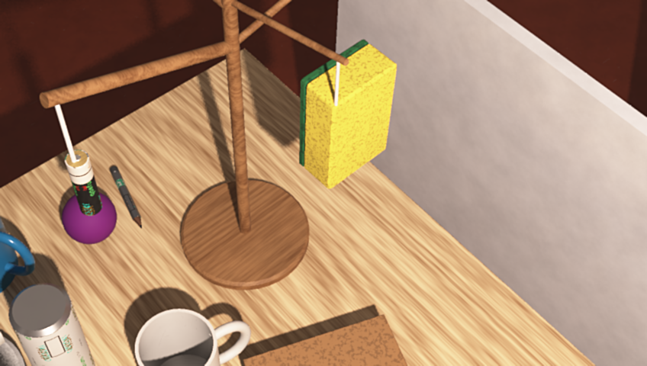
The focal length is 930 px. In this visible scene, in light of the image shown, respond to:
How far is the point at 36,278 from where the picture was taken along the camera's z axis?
971mm

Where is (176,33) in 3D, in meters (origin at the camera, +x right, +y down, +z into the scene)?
(-0.358, -0.363, 2.274)

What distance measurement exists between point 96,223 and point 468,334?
39.7 centimetres

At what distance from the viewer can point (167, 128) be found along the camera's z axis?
109.6 centimetres

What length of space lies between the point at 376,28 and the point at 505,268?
0.38 m

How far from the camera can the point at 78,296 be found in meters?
0.96

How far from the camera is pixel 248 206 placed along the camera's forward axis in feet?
3.14

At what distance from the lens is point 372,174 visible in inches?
41.91

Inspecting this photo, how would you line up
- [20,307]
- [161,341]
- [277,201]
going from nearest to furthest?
[20,307] → [161,341] → [277,201]

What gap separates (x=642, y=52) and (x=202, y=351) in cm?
170.9

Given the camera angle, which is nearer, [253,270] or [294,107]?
[253,270]

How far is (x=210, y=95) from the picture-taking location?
44.44 inches

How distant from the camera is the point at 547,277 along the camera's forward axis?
48.45 inches

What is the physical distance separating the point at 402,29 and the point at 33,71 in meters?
1.27

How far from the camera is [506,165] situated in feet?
3.84

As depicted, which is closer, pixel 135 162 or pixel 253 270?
pixel 253 270

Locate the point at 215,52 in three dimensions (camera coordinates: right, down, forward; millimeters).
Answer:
(-88, -106, 758)
